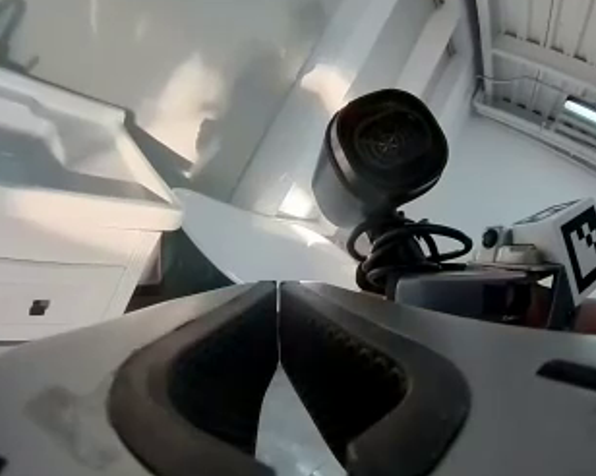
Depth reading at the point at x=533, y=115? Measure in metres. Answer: 3.25
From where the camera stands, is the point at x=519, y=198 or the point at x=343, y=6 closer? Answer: point at x=343, y=6
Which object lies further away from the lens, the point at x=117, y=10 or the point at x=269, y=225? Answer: point at x=269, y=225
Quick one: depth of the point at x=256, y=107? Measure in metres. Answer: 1.28
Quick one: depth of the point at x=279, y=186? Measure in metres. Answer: 1.52
